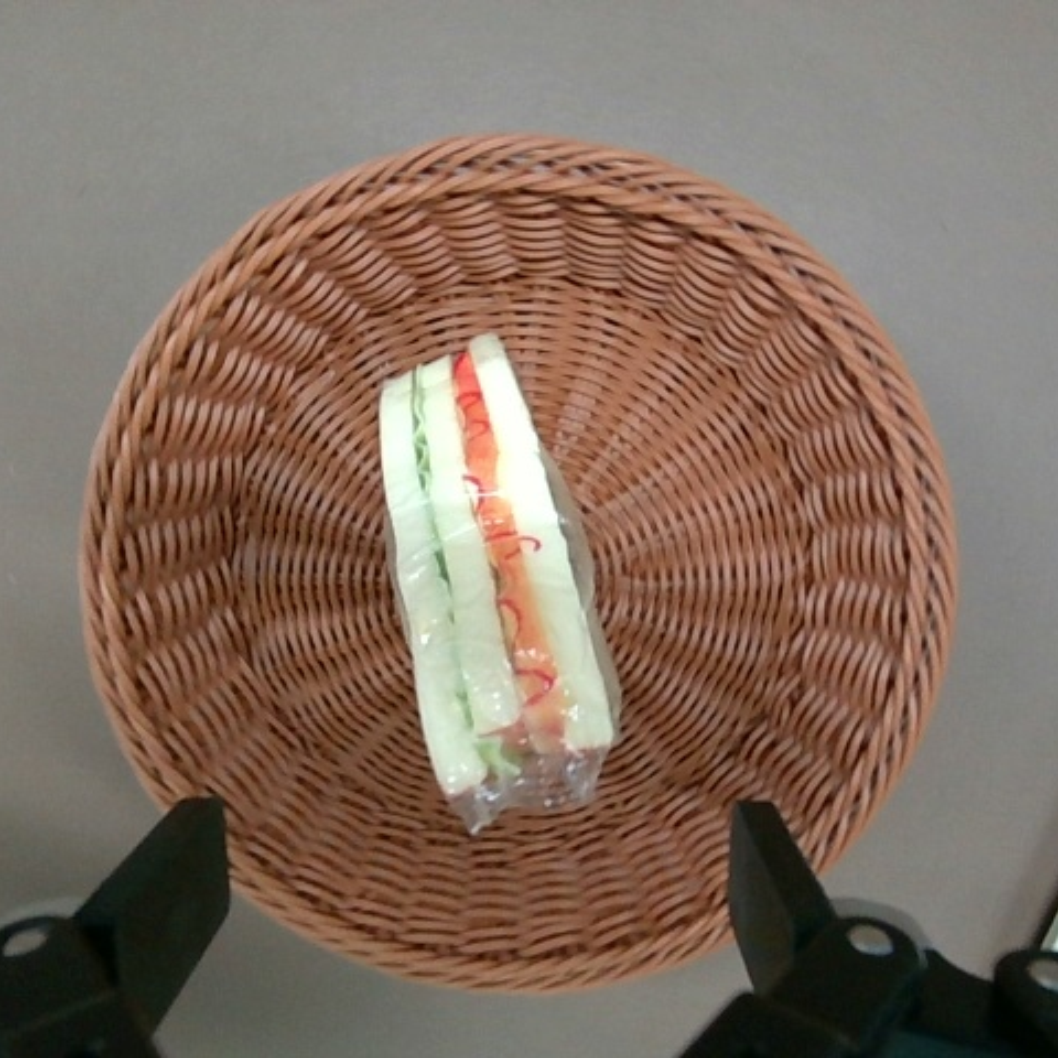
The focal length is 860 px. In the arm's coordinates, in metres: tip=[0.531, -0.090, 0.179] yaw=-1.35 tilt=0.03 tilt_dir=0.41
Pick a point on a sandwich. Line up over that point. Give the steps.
Sandwich: at (494, 578)
Spot straight below the gripper: (499, 721)
Error right in the image ~ -0.002 m
Error up in the image ~ 0.032 m
Image right, in the arm's axes = (cos(yaw), sin(yaw)) = (cos(-1.35), sin(-1.35)) = (0.219, -0.976)
Image up, in the arm's axes = (-sin(yaw), cos(yaw)) = (0.976, 0.219)
Move = error right * image right + error up * image up = -0.002 * (0.219, -0.976) + 0.032 * (0.976, 0.219) = (0.031, 0.009) m
Target = tip + move = (0.531, -0.090) + (0.031, 0.009) = (0.562, -0.081) m
Distance to move = sqrt(0.031**2 + 0.009**2) = 0.032 m
Already lined up (within 0.02 m)? 0.032 >= 0.02, so no
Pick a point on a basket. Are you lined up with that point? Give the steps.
Basket: at (772, 552)
Spot straight below the gripper: (499, 721)
Error right in the image ~ 0.097 m
Error up in the image ~ 0.026 m
Image right, in the arm's axes = (cos(yaw), sin(yaw)) = (cos(-1.35), sin(-1.35)) = (0.219, -0.976)
Image up, in the arm's axes = (-sin(yaw), cos(yaw)) = (0.976, 0.219)
Move = error right * image right + error up * image up = 0.097 * (0.219, -0.976) + 0.026 * (0.976, 0.219) = (0.047, -0.089) m
Target = tip + move = (0.531, -0.090) + (0.047, -0.089) = (0.578, -0.179) m
Distance to move = sqrt(0.047**2 + (-0.089)**2) = 0.101 m
Lined up (within 0.02 m)? 0.101 >= 0.02, so no
